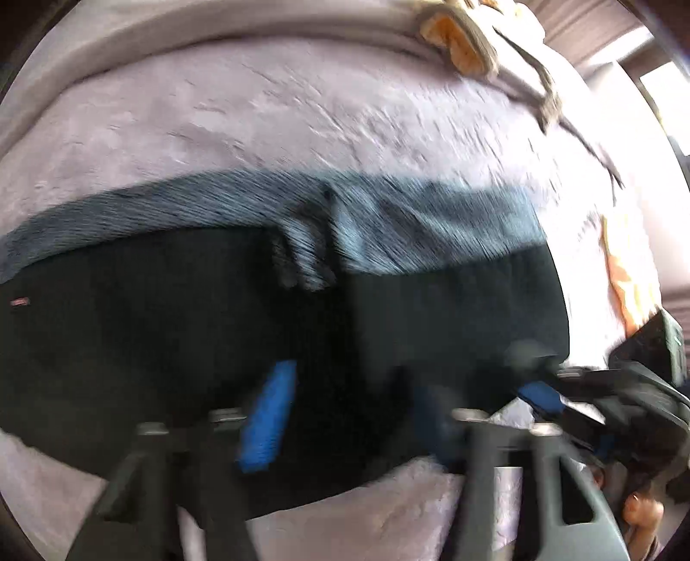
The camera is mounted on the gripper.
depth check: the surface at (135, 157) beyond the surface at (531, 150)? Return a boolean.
False
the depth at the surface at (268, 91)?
18 cm
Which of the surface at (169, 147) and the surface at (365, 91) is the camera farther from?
The surface at (365, 91)
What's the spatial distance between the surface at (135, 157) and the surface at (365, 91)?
22 cm
